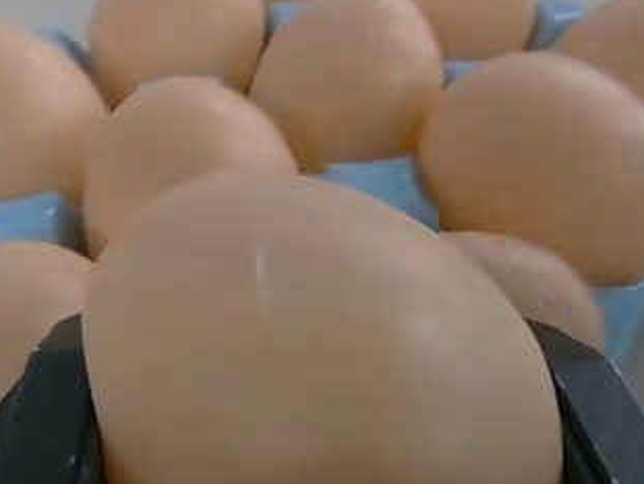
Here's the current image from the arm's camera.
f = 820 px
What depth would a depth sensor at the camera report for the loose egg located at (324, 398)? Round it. 7 cm
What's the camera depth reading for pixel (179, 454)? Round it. 7 cm
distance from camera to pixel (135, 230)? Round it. 8 cm
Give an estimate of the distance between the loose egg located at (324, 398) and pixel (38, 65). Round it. 11 cm
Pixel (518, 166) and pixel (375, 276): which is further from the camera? pixel (518, 166)
